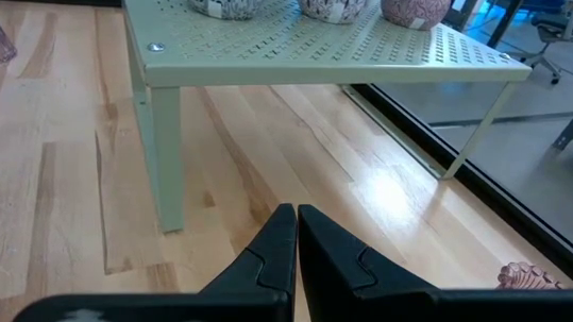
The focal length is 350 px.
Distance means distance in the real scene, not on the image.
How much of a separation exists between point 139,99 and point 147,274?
0.731 ft

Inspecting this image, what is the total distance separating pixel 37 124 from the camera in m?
0.320

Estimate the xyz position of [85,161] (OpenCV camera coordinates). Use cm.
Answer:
(-17.8, 0.0, 29.6)

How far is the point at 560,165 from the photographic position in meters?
2.351

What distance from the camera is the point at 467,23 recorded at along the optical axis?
3.438 metres

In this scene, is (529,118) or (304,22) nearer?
(304,22)

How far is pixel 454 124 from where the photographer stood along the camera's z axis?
254.8cm

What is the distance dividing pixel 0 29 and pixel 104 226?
335 mm

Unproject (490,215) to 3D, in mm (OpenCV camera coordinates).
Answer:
(205, 55, 354)

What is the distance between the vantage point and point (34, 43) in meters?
0.451

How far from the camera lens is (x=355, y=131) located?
0.435 meters

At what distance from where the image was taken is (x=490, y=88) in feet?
10.763

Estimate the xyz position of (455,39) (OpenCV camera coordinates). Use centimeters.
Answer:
(16.0, -11.5, 33.4)

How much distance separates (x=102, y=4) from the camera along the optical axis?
61.5 centimetres

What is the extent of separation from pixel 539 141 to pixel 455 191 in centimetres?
278.3

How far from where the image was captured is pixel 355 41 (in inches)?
10.38

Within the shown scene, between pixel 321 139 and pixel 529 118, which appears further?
pixel 529 118

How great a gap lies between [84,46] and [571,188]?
2.629 m

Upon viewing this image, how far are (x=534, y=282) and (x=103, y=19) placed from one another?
657mm

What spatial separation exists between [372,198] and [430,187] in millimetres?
76

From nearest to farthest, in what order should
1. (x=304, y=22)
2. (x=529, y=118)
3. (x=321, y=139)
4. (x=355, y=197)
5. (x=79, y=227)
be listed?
1. (x=79, y=227)
2. (x=304, y=22)
3. (x=355, y=197)
4. (x=321, y=139)
5. (x=529, y=118)

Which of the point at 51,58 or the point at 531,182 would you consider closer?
the point at 51,58

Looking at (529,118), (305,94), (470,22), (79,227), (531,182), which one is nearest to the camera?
(79,227)
